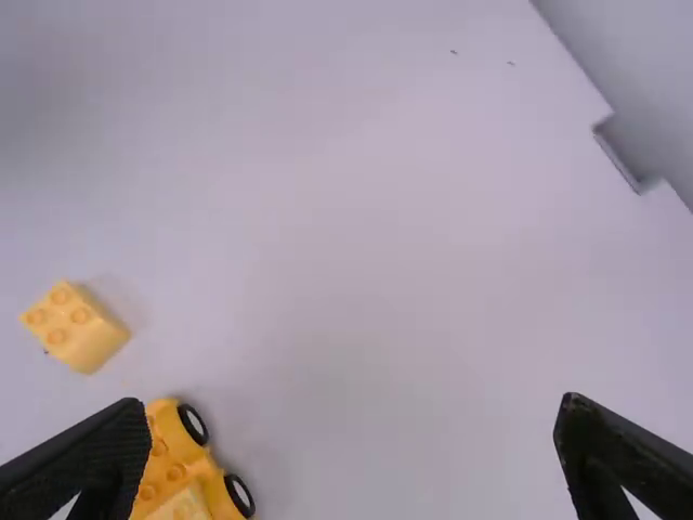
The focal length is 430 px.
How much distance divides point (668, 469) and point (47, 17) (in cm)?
39.9

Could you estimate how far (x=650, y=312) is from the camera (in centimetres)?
31.2

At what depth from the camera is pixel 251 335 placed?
0.27m

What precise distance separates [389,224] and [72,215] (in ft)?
0.68

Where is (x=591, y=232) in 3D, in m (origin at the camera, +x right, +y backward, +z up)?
(0.184, -0.318, 0.025)

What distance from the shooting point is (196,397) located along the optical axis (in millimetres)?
260

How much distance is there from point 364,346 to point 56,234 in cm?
20.9

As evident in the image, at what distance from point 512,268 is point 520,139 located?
4.03 inches

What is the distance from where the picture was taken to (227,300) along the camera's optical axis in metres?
0.27

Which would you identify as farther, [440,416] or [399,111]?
[399,111]

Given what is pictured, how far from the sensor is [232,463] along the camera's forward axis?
0.26 m

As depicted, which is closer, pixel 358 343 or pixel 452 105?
pixel 358 343

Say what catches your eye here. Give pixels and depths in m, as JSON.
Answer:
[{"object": "wheeled yellow car", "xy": [173, 463], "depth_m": 0.224}]

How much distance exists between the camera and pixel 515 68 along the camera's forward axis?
337 mm

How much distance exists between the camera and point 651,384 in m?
0.30

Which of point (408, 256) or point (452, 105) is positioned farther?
point (452, 105)

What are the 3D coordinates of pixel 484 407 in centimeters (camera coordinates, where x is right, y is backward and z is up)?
(9.1, -28.2, -9.5)

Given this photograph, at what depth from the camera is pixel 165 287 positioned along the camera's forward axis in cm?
26.9
